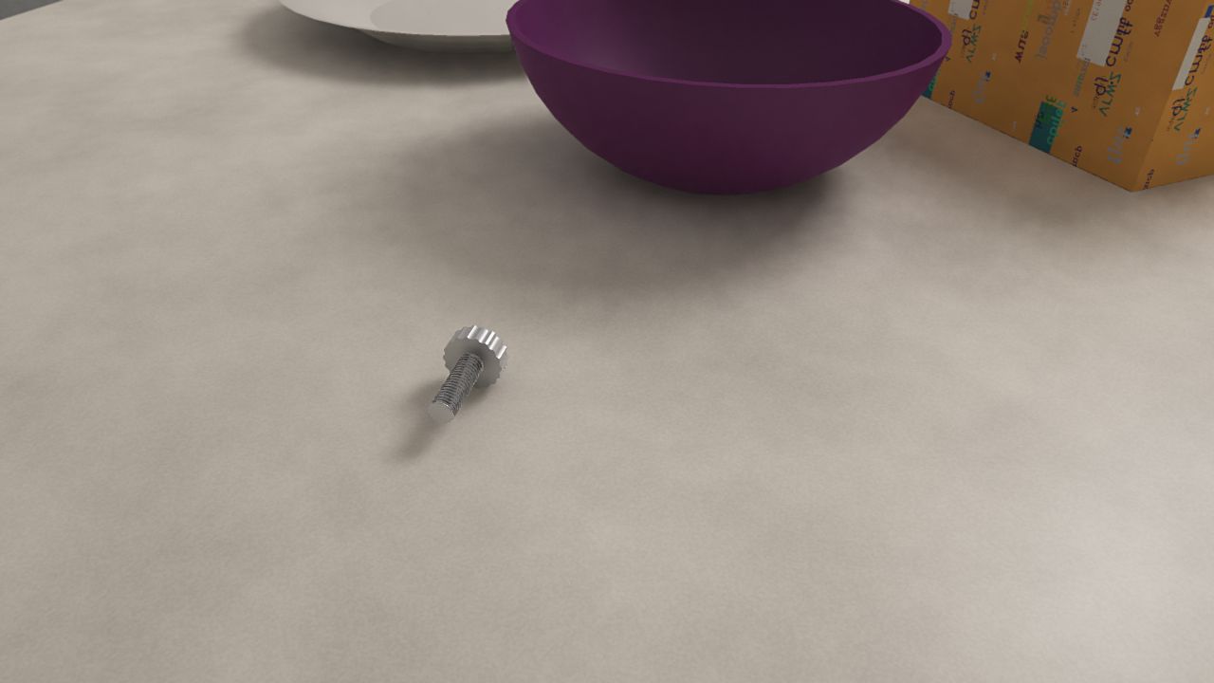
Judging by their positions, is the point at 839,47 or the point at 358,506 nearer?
the point at 358,506

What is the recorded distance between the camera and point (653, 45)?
0.353 meters

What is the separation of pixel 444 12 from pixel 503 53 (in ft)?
0.234

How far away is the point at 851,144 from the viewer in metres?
0.262

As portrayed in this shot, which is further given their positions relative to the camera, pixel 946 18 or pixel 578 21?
pixel 946 18

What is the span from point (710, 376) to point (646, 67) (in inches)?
7.32

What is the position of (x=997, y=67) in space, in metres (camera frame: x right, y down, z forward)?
(0.155, -0.108, 0.342)

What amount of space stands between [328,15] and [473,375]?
1.005ft

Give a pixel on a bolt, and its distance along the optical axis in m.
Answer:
(469, 368), 0.194 m

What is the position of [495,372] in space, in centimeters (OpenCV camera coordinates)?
(-2.6, 0.7, 20.0)

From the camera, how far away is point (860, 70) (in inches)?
12.81

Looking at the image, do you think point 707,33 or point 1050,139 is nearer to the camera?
point 1050,139

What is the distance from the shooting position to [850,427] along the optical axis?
194 millimetres

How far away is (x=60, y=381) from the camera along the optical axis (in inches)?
8.00

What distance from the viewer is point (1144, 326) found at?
0.231m

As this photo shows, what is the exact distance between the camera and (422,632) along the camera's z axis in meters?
0.147

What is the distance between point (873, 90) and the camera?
0.796 feet

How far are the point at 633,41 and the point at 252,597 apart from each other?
0.269m
